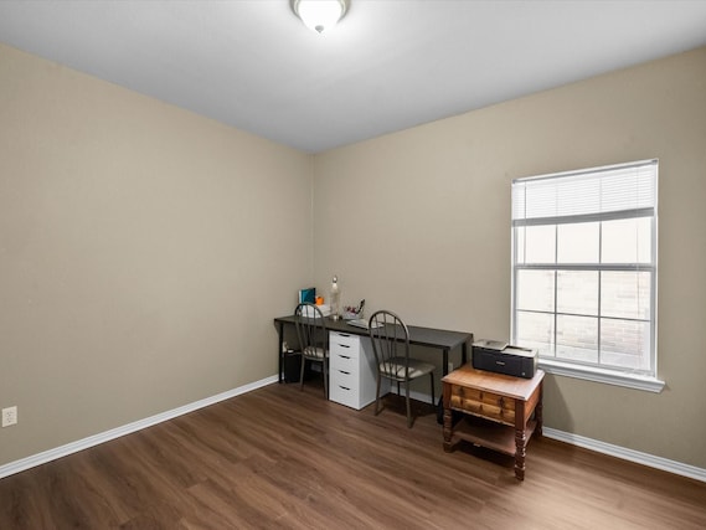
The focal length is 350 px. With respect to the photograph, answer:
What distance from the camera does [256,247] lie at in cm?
375

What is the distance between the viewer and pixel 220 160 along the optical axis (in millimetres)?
3387

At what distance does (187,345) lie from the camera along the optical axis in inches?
123

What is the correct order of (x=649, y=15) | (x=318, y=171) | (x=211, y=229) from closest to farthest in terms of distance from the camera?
(x=649, y=15) → (x=211, y=229) → (x=318, y=171)

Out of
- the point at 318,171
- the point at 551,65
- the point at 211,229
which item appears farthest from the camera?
the point at 318,171

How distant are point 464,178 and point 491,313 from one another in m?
1.23

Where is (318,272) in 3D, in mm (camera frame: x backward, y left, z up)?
(-4378, 447, -92)

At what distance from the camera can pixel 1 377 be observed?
83.5 inches

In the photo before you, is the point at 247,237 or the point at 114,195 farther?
the point at 247,237

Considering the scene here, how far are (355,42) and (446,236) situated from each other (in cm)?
183

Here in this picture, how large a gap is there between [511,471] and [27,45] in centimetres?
414

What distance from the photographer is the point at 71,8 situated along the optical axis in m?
1.82

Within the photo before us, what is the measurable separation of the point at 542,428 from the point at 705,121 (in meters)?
2.36

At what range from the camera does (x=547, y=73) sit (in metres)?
2.58

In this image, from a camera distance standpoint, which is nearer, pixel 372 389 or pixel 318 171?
pixel 372 389

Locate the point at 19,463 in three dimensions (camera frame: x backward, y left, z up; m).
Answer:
(-2.18, 2.18, -1.29)

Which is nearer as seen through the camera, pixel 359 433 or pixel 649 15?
pixel 649 15

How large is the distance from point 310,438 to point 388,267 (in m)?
1.82

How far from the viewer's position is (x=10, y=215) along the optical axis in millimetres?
2140

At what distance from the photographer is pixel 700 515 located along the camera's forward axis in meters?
2.00

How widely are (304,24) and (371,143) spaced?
1.96m

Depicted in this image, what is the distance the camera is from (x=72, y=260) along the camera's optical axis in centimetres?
241

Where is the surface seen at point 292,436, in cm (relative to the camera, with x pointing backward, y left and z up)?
(-275, 49, -135)
